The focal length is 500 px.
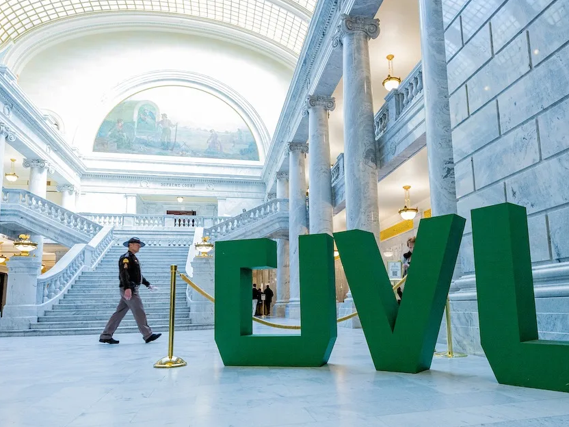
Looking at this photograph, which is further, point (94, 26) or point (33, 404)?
point (94, 26)

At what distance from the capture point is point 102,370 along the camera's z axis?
4478 mm

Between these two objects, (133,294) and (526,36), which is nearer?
(526,36)

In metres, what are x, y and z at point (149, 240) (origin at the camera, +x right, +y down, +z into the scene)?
(-5.94, 1.19, 22.95)

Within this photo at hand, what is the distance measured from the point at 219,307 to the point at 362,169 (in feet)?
22.1

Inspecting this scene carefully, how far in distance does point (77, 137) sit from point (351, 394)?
27227mm

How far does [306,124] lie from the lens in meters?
16.3

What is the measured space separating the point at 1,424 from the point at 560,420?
2567 mm

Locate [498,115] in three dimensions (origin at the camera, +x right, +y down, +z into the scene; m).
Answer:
(1.96, -0.89, 4.44)

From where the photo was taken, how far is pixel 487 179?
15.0ft

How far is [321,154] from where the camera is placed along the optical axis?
13.9 m

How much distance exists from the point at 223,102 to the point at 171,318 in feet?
85.7

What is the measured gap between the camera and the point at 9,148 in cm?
2398

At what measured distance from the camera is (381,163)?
1157 centimetres

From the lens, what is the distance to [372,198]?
409 inches

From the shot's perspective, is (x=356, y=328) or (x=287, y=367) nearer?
(x=287, y=367)

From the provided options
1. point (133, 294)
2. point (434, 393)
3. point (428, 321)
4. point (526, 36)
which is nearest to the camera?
point (434, 393)

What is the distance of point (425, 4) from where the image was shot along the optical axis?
6564mm

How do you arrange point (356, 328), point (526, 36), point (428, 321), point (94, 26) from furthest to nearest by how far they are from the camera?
point (94, 26)
point (356, 328)
point (526, 36)
point (428, 321)

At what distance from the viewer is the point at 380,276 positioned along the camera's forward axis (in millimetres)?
3819

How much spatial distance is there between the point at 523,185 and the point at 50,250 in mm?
25992

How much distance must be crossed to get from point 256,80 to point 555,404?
2813cm

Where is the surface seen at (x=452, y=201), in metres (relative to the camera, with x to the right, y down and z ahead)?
(1.99, -0.14, 5.83)
